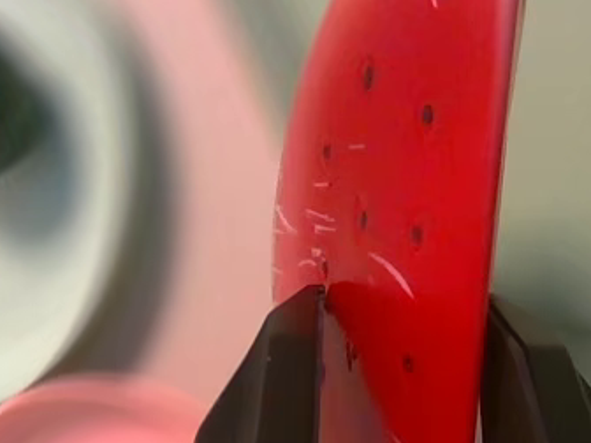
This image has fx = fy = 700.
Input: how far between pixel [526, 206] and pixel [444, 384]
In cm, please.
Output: Roughly 10.9 cm.
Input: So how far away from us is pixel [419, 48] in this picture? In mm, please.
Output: Pixel [419, 48] sits about 98 mm away.
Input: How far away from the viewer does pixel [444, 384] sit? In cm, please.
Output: It's about 9.4 cm away.
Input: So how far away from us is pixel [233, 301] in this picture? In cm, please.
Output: Estimated at 21.6 cm.
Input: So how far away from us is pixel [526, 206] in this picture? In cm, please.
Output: Its depth is about 19.0 cm.
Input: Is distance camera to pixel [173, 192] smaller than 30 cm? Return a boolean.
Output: True
